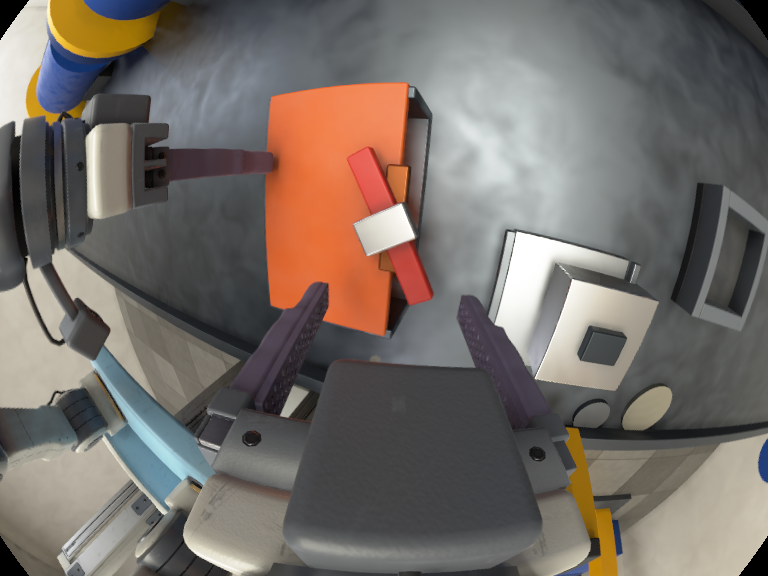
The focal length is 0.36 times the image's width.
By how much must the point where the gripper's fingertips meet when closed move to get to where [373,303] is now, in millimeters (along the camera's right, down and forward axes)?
(-15, 4, 51)

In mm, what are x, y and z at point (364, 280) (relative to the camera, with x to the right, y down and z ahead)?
(-15, -6, 214)

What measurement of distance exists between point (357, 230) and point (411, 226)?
3.4 centimetres

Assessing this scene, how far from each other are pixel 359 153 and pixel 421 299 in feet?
0.344

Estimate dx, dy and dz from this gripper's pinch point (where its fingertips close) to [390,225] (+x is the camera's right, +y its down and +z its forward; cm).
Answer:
(-0.3, -4.5, -0.7)

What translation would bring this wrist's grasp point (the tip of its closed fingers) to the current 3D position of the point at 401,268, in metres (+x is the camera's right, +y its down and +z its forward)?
(0.005, -0.021, 0.013)

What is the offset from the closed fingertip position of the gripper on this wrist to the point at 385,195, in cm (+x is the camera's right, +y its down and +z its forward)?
(-0.5, -6.6, -0.1)

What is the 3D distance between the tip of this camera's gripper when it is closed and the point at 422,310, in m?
0.138

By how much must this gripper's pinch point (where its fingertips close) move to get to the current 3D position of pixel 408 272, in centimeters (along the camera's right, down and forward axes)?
(1.0, -1.8, 1.2)

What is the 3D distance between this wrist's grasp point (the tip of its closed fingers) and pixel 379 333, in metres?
0.067

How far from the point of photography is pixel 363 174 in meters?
0.166

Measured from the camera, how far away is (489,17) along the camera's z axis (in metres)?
0.164

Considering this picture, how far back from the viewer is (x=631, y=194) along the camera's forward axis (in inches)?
7.22

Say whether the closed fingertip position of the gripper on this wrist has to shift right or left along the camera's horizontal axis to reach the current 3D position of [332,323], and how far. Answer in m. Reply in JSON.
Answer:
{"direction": "left", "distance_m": 0.053}

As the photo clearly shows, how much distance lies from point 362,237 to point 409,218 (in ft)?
0.106

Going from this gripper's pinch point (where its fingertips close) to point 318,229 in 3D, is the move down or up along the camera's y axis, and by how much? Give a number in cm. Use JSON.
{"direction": "up", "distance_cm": 5.4}

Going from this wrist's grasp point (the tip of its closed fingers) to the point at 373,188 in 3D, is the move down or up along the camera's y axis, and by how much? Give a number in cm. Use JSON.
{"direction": "up", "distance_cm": 7.1}

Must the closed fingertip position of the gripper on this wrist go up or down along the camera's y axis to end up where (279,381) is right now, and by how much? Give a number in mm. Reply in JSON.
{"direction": "down", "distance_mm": 25}

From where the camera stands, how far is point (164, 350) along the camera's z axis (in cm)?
251.0

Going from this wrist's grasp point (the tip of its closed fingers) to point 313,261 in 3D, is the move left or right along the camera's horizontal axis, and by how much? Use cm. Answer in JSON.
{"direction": "left", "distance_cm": 6.5}
